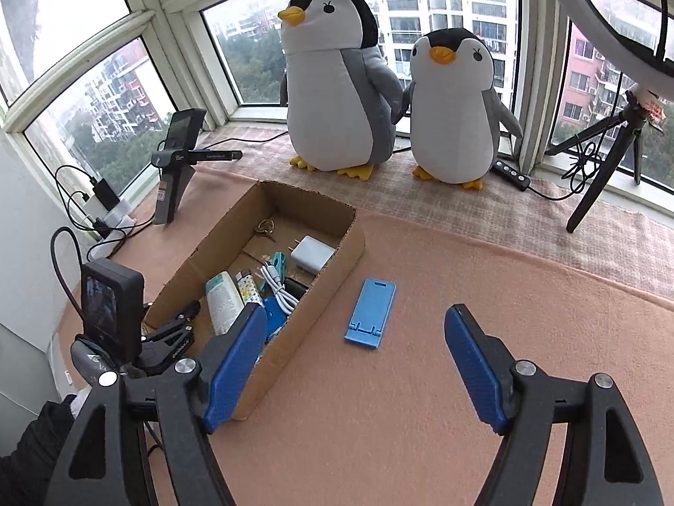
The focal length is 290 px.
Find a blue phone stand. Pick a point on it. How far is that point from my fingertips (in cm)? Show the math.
Where the fingertips would meet: pixel (357, 309), depth ≈ 12.9 cm
Blue phone stand: pixel (371, 311), depth ≈ 30.4 cm
Forward = object depth - fingertip depth = 30.4 - 12.9 = 17.5 cm
Right of the fingertips ≈ 1.7 cm
Down from the fingertips ≈ 5.2 cm
Total distance = √(forward² + right² + down²) = √(17.5² + 1.7² + 5.2²) = 18.3 cm
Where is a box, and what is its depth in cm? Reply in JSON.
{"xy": [349, 247], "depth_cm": 30.8}
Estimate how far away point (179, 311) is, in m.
0.30
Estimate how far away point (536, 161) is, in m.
0.39
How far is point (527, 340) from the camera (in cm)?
25.0
